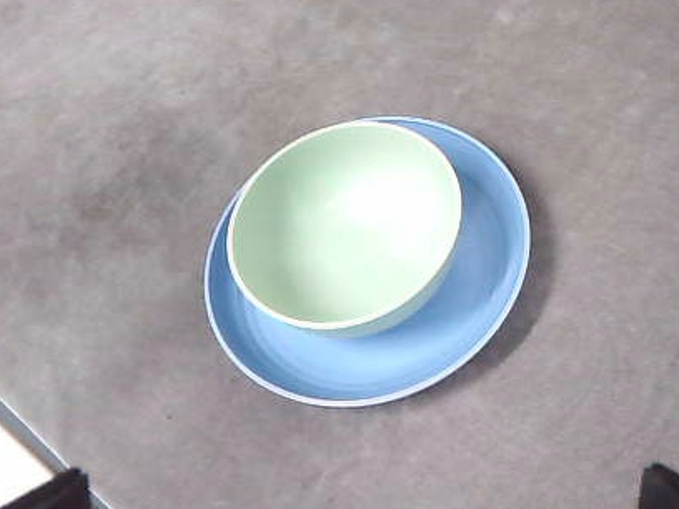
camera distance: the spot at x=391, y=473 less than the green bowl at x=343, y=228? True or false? True
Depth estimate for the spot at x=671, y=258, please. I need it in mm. 417 millimetres
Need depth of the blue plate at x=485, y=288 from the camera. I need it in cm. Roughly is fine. 43 centimetres
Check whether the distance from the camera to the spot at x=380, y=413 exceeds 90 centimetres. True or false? False
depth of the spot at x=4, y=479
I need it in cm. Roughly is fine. 47 centimetres
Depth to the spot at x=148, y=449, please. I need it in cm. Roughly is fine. 45 centimetres
